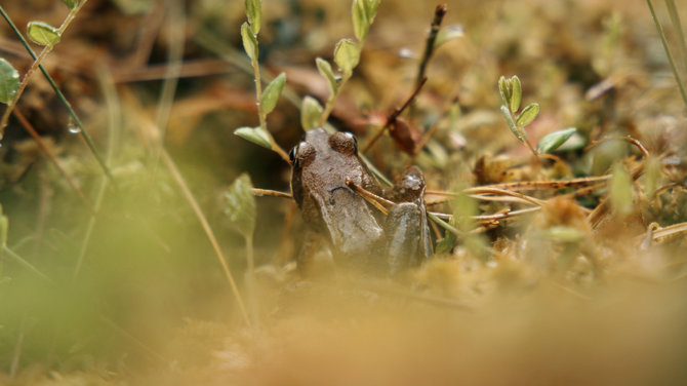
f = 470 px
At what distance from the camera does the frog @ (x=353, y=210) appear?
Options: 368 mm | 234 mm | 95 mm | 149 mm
95 mm
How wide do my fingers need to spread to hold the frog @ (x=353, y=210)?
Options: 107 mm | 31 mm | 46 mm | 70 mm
31 mm
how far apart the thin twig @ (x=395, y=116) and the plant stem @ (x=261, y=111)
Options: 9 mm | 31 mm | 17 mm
31 mm
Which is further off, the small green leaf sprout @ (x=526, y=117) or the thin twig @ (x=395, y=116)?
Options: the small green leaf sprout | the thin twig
the thin twig
